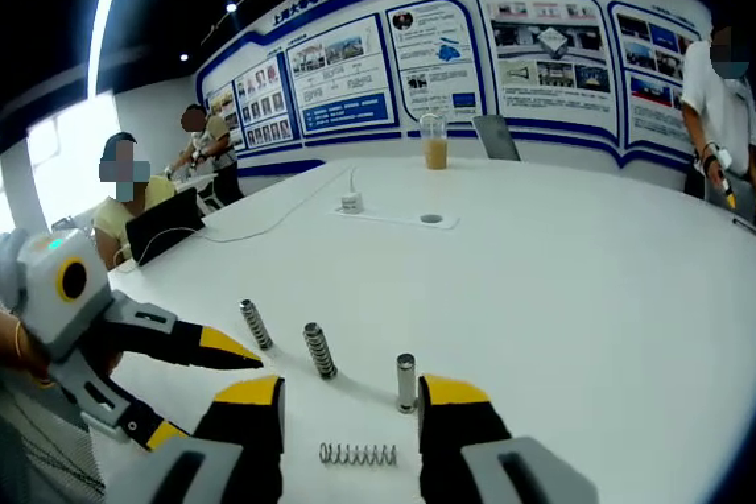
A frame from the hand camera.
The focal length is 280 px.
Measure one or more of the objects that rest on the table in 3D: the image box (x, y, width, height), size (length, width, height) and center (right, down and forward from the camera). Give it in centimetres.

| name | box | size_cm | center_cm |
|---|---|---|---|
| silver metal cylinder | [303, 322, 35, 57] | [1.6, 0.7, 5.7] | [-4.4, 8.4, 21.0] |

